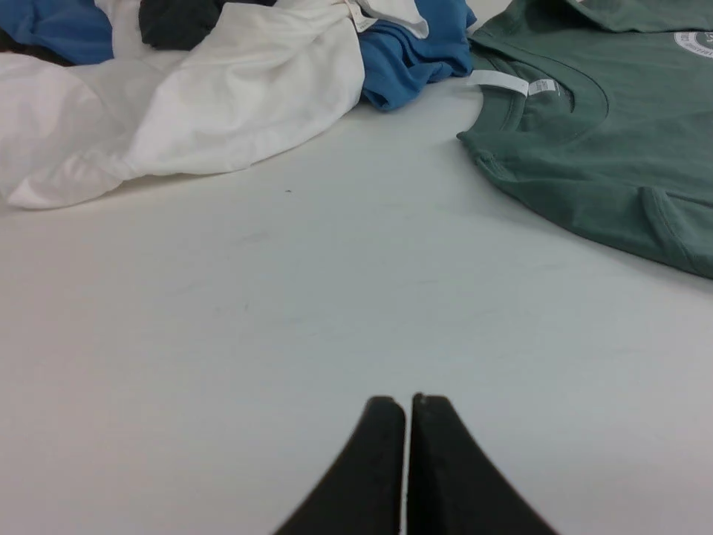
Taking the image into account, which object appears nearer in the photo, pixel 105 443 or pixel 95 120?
pixel 105 443

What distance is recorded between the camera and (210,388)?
30.0 cm

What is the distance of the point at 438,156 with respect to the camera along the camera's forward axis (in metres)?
0.441

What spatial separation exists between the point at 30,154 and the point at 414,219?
9.58 inches

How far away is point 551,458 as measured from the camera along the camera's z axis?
0.259 metres

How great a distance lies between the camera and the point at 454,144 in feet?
1.481

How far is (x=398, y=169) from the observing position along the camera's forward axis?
0.431 metres

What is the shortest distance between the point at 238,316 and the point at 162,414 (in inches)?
2.47

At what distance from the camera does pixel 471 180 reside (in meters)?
0.416

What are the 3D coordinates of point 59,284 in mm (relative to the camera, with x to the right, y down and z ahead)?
(-155, 9, 361)

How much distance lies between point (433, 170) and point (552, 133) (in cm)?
8.4

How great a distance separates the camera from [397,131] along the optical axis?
468 mm

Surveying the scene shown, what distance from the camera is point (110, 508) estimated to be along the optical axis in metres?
0.258

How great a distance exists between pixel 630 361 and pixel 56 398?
0.832 feet

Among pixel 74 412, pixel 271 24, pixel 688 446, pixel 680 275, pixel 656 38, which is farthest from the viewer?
pixel 656 38

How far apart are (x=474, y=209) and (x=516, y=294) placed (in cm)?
7.6

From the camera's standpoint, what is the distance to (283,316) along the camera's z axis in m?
0.331

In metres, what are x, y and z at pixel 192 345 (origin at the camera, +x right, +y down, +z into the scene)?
(-0.077, 0.037, 0.321)

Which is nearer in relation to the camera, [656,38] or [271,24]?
[271,24]

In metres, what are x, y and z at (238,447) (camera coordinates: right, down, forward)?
(-0.048, 0.073, 0.275)

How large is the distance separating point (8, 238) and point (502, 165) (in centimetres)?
29.2

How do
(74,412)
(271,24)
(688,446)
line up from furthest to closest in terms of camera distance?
(271,24) > (74,412) > (688,446)

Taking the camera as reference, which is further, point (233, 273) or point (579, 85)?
point (579, 85)
